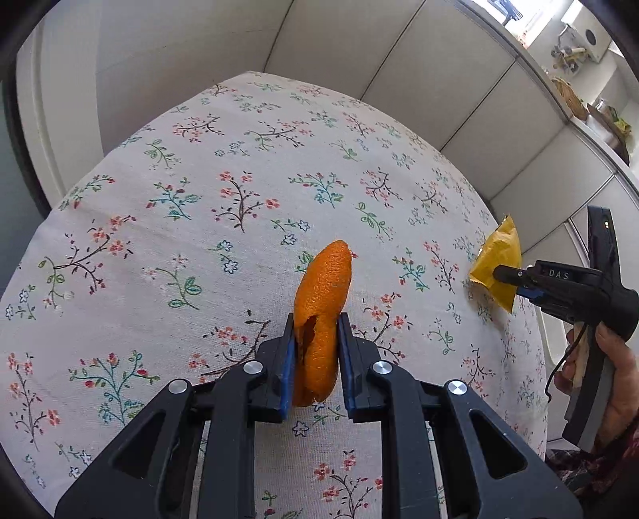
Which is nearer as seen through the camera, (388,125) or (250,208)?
(250,208)

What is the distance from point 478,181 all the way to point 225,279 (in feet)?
3.97

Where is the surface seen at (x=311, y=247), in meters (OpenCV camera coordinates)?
(-0.005, -0.010, 0.176)

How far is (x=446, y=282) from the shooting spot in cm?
22.2

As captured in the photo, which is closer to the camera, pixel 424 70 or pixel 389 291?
pixel 389 291

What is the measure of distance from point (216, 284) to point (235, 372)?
0.08 meters

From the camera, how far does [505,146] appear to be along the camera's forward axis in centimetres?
76.3

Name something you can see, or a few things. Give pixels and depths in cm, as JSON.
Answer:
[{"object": "wrapper", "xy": [497, 260], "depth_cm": 22.5}, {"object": "orange peel", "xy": [322, 315], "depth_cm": 10.2}]

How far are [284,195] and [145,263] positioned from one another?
118mm

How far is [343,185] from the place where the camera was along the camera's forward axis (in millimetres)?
228

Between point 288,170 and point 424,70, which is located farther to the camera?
point 424,70

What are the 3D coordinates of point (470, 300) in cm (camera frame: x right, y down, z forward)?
(16.0, 4.2, 22.5)

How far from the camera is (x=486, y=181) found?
93.7 cm

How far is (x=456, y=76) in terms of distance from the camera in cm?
61.1

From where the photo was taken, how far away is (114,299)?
0.337 feet

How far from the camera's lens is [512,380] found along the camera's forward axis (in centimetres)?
19.5

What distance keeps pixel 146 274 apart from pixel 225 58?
634mm

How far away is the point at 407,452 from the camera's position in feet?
0.13
